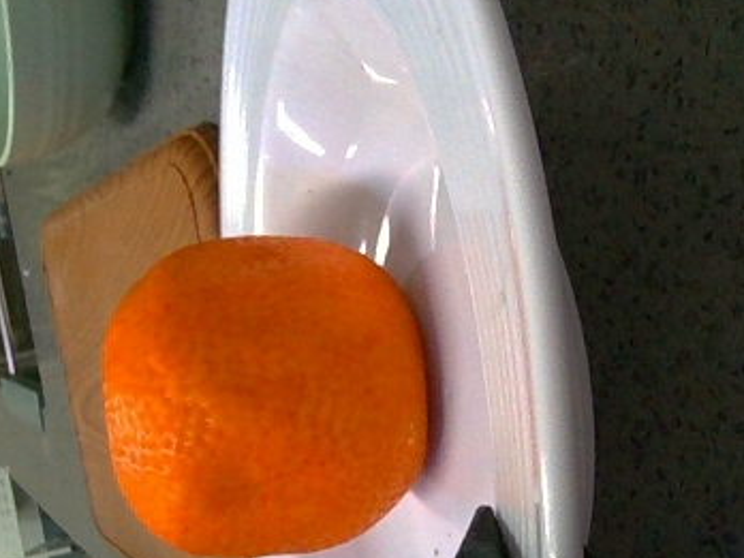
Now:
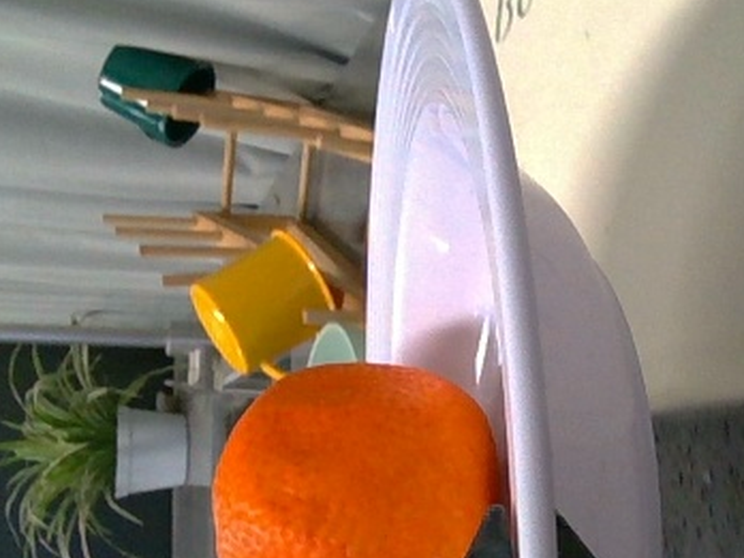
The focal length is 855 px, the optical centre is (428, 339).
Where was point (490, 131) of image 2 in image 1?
moved
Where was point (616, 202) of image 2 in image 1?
out of view
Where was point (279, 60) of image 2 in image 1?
out of view
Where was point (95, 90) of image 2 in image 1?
out of view
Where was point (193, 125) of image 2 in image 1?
out of view
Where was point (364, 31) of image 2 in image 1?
out of view
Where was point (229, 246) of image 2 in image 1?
out of view
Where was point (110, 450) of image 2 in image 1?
out of view
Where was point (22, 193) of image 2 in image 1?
out of view
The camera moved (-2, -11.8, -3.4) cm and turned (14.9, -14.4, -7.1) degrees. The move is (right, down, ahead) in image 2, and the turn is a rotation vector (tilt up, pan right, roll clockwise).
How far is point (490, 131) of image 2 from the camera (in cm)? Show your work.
In image 1: it moved, so can't triangulate
Depth ≈ 9.1 cm
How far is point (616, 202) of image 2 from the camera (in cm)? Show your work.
In image 1: out of view, so can't triangulate
Depth ≈ 29.0 cm
